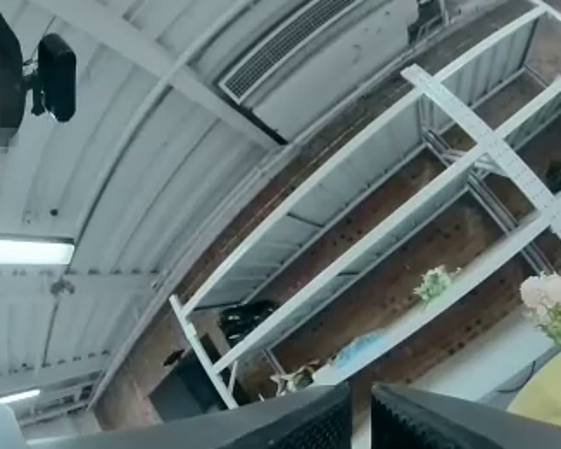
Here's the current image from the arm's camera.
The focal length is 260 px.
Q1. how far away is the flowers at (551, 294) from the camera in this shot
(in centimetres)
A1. About 27.6 centimetres.

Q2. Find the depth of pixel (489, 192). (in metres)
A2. About 1.279 metres.

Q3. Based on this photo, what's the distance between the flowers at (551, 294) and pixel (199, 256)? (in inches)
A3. About 103.0 inches.

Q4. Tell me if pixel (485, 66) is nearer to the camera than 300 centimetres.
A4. Yes.

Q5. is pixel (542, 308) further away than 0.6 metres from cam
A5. No.

